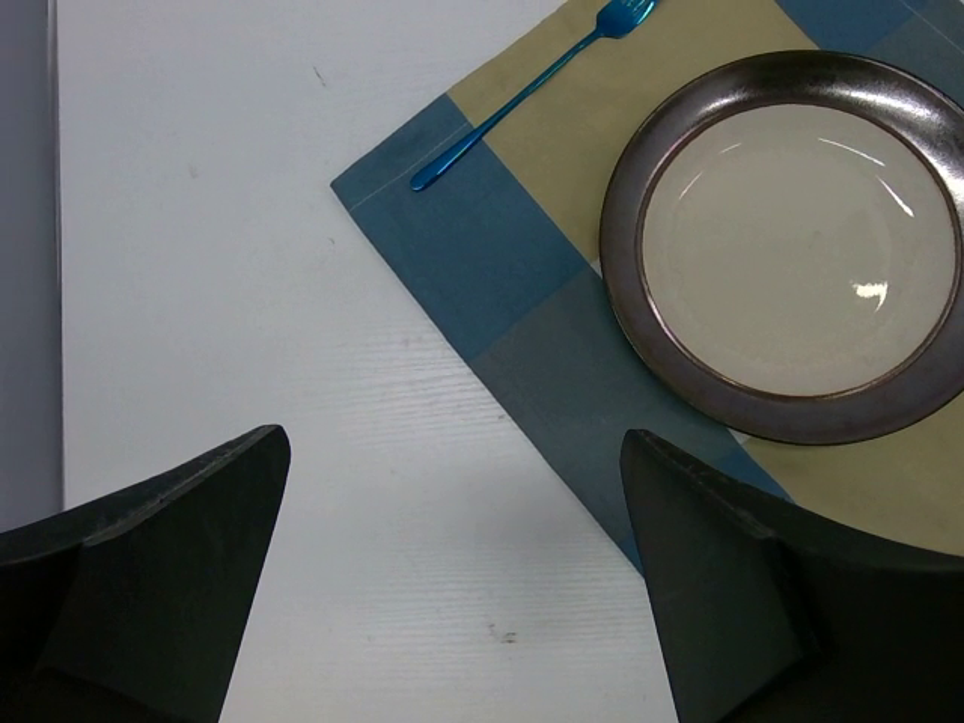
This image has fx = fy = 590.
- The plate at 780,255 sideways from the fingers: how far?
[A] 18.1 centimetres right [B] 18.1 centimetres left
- A
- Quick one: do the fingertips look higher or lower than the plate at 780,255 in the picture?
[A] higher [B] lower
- B
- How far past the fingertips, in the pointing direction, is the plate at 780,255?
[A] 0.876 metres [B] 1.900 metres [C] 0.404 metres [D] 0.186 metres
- D
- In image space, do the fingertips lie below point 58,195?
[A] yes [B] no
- A
